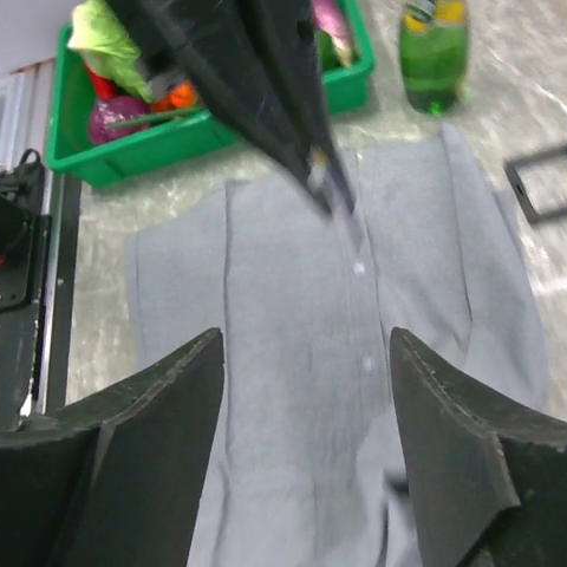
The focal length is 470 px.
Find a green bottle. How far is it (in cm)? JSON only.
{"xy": [435, 38], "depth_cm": 41.3}
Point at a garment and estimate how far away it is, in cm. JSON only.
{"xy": [306, 469], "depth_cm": 37.8}
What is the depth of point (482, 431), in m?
0.068
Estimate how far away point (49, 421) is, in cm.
7.8
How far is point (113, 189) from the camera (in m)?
0.553
